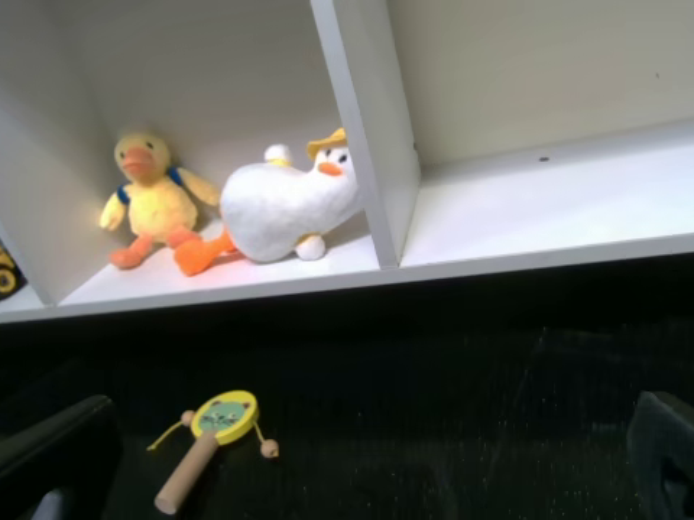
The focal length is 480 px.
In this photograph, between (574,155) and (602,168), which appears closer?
(602,168)

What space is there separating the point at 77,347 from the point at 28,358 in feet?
0.219

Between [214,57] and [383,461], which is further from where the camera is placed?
[214,57]

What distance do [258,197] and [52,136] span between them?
0.773 feet

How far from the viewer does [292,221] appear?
0.347 meters

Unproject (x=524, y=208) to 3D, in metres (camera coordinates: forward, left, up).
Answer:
(0.348, -0.130, 0.038)

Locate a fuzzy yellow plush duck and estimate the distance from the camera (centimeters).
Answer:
(143, 195), 45.4 centimeters

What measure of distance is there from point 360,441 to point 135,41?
16.20 inches

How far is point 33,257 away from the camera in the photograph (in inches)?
16.03

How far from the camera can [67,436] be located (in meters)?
0.078

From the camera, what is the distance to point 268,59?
1.420 feet

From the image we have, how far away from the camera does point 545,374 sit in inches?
12.53

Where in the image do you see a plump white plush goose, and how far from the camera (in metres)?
[284, 204], 0.342 metres

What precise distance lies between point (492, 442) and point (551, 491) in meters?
0.043

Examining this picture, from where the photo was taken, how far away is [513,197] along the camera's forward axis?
1.216 ft

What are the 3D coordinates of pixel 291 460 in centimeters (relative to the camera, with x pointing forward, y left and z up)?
(31.2, 3.7, -13.3)

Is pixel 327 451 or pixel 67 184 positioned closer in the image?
pixel 327 451

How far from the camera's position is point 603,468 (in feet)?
0.823

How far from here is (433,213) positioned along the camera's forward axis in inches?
15.03
